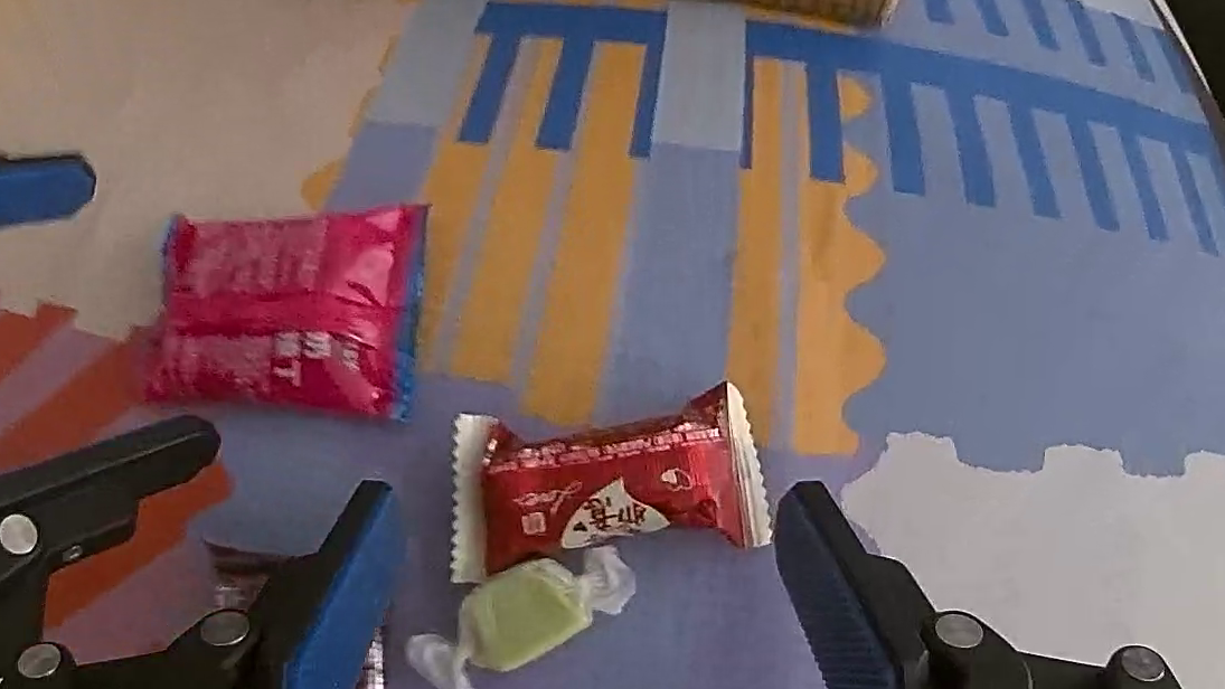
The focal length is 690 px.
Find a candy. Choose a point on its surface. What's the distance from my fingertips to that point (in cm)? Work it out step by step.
Where the fingertips would meet: at (596, 495), depth ≈ 12.9 cm
Candy: at (689, 471), depth ≈ 12.8 cm
Forward = object depth - fingertip depth = 12.8 - 12.9 = -0.1 cm
Right of the fingertips ≈ 1.8 cm
Down from the fingertips ≈ -0.5 cm
Distance = sqrt(forward^2 + right^2 + down^2) = sqrt((-0.1)^2 + 1.8^2 + (-0.5)^2) = 1.9 cm
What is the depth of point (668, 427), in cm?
13.3
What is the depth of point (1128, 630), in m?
0.12
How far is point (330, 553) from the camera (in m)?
0.09
